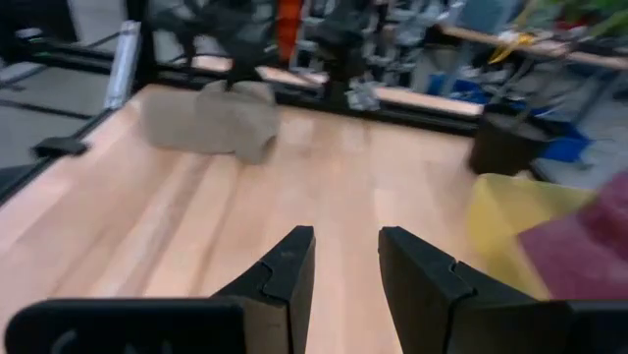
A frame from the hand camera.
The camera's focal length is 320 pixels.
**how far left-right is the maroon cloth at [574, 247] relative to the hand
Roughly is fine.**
24 centimetres right

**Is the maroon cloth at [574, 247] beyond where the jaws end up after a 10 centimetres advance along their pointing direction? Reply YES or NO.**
YES

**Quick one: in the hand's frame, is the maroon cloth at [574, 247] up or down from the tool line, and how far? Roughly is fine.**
11 centimetres down

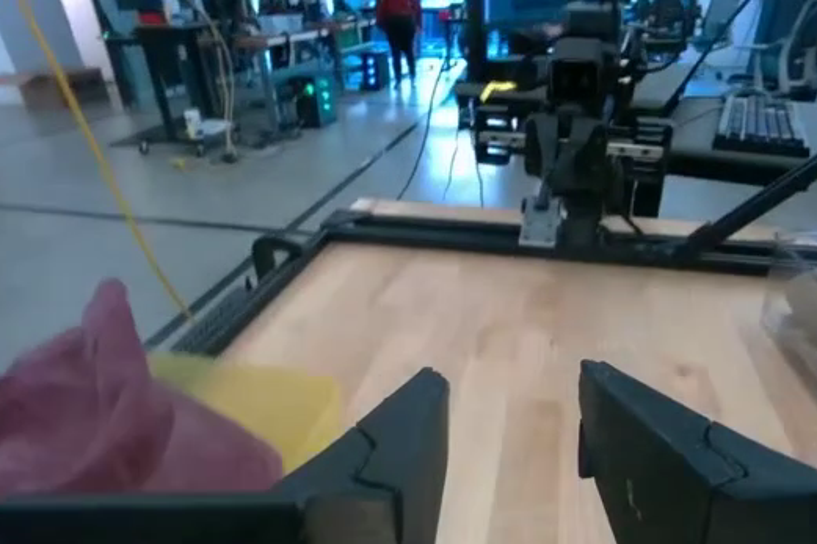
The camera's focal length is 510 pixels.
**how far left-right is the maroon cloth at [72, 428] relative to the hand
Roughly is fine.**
22 centimetres left

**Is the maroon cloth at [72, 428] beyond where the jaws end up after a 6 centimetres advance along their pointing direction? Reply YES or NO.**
YES

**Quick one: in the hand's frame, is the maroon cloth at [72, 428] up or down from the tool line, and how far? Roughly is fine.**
11 centimetres down

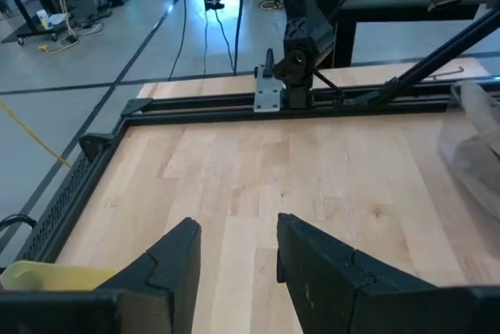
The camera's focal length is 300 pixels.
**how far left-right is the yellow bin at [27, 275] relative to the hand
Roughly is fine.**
25 centimetres left

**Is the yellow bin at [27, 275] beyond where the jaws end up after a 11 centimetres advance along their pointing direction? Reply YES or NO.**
YES

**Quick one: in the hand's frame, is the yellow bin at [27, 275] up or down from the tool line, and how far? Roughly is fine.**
20 centimetres down

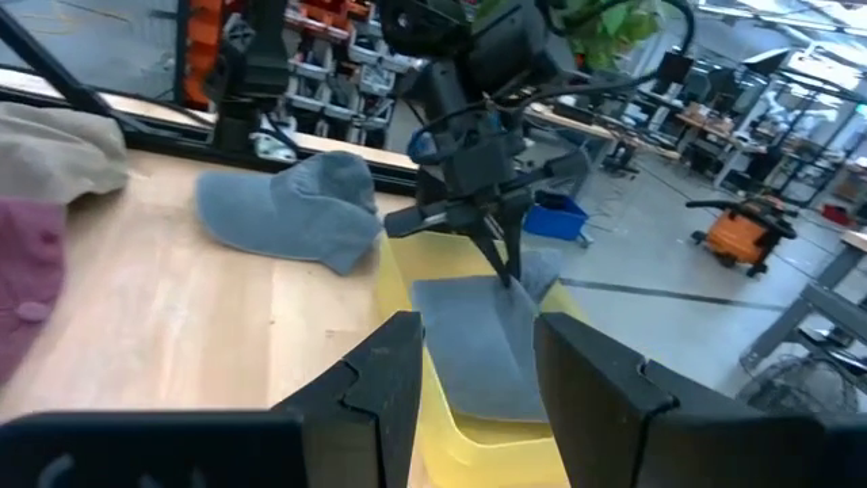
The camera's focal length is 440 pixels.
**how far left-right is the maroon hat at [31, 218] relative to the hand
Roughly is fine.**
33 centimetres left

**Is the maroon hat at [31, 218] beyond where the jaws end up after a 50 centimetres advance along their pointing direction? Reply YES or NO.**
NO

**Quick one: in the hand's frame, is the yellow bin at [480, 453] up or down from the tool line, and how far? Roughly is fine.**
16 centimetres down

